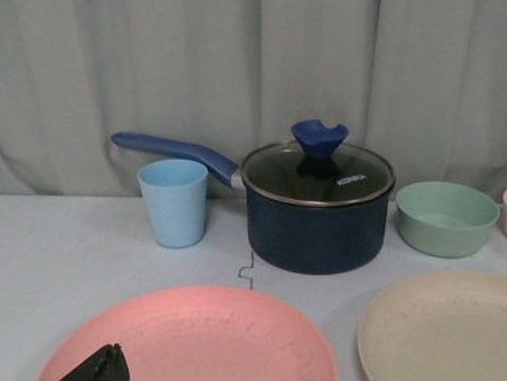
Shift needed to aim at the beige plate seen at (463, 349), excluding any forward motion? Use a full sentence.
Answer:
Lining up the fingers on the beige plate means moving them 14.8 centimeters right and 25.0 centimeters down.
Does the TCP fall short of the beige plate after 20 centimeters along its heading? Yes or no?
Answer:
Yes.
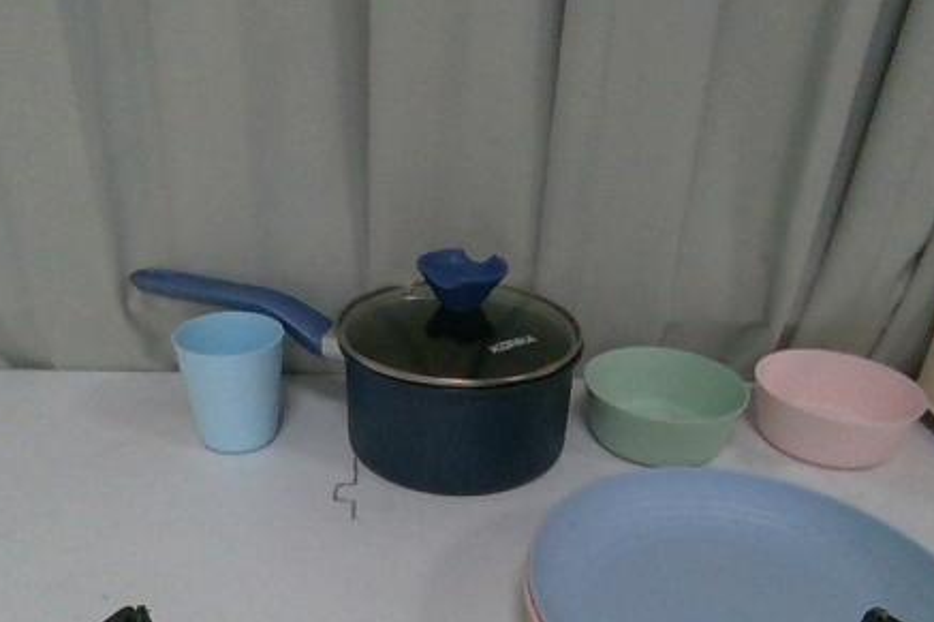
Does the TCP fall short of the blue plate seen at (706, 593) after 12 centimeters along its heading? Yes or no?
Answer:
Yes.
